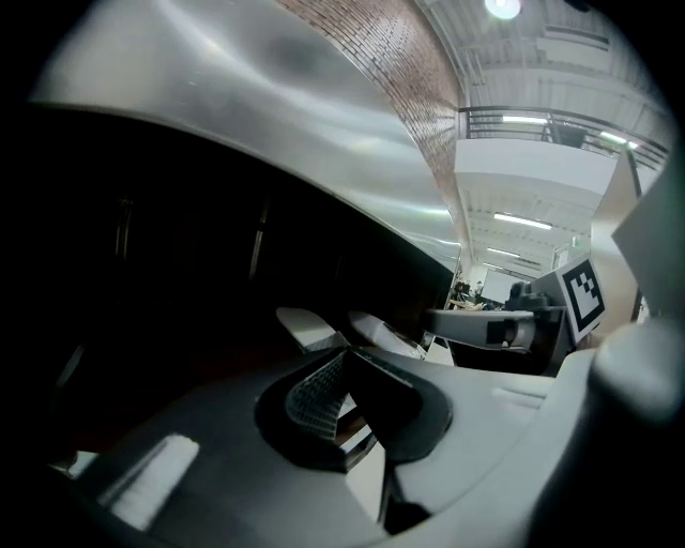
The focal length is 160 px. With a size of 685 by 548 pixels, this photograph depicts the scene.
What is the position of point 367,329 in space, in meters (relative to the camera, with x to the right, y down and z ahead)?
(0.061, 0.148, 0.391)

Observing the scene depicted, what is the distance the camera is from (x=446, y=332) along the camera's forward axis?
123 millimetres

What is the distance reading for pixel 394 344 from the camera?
0.343 m

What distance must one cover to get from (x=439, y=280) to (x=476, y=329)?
34.1 cm

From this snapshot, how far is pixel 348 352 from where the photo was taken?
0.317ft

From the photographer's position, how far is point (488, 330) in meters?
0.101

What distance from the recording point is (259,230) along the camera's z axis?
413mm

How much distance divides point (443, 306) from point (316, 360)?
0.437 meters

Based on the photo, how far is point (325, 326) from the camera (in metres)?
0.345

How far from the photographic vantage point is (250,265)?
425 mm

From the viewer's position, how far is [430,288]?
43.1cm

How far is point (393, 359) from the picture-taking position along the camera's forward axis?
8.1 centimetres

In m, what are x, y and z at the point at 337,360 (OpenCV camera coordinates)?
(-0.004, 0.054, 0.091)

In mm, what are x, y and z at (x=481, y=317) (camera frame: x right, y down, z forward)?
(113, 38, 107)
